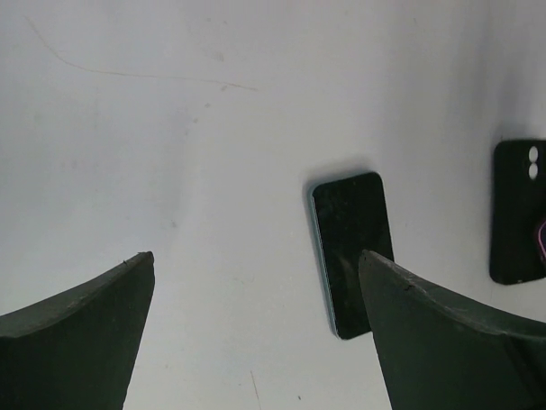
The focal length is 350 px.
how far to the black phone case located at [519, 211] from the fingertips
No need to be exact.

around 0.35 metres

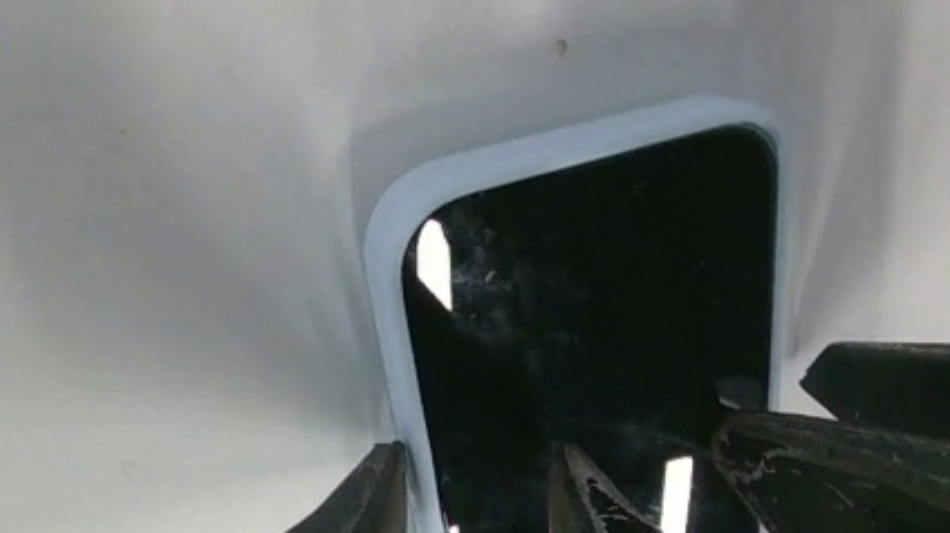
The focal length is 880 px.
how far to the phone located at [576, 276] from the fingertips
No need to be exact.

around 0.04 metres

